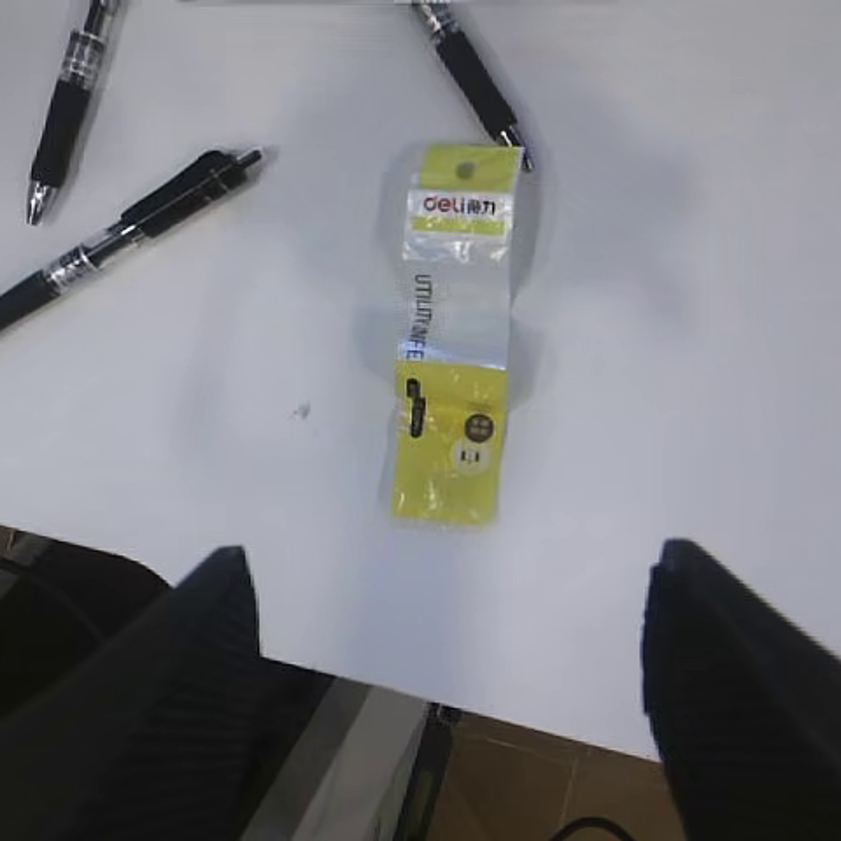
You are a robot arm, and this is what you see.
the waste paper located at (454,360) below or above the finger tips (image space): Above.
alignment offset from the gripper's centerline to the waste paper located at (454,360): 0.3 in to the right and 1.7 in down.
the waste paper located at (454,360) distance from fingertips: 7.2 in.
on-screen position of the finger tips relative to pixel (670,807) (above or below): Above.
